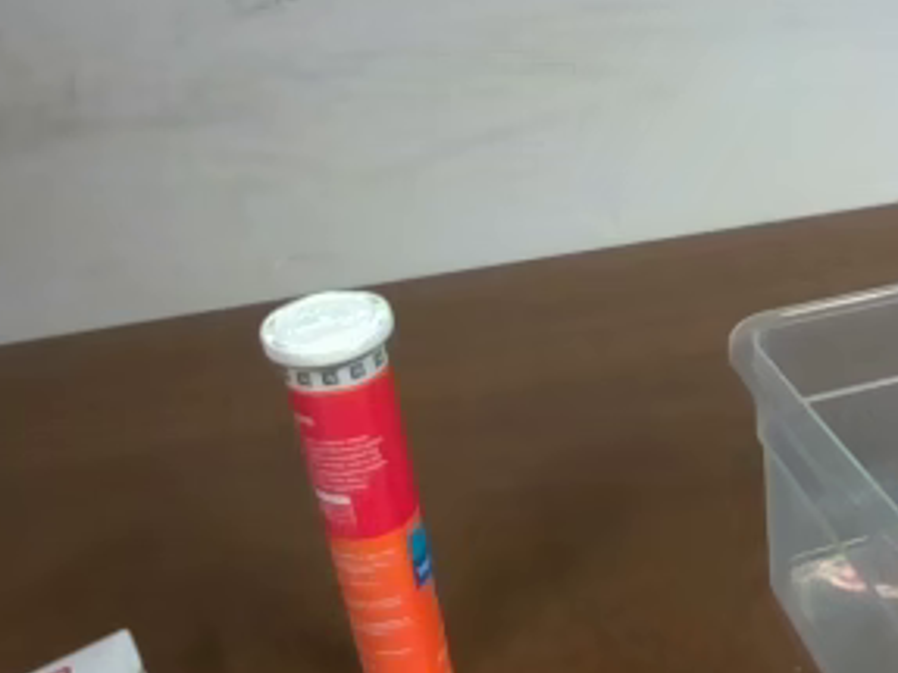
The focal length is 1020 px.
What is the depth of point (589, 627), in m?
0.353
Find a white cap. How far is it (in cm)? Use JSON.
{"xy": [330, 327], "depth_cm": 26.7}
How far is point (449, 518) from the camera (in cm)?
41.7
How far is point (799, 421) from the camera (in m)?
0.276
